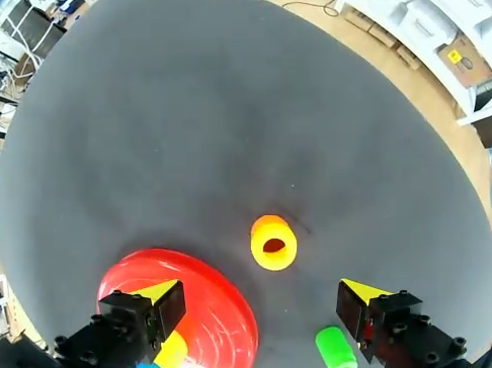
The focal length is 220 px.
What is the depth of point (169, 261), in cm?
15.8
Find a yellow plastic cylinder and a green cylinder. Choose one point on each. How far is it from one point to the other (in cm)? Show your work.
Yellow plastic cylinder: at (274, 246), depth: about 13.2 cm
Green cylinder: at (335, 351), depth: about 14.8 cm
Offset across the image: about 11.3 cm
Depth offset = 14.8 - 13.2 = 1.6 cm
Distance = sqrt(offset across the image^2 + depth offset^2) = sqrt(11.3^2 + 1.6^2) = 11.4 cm
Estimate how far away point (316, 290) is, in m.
0.180
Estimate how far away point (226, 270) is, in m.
0.177
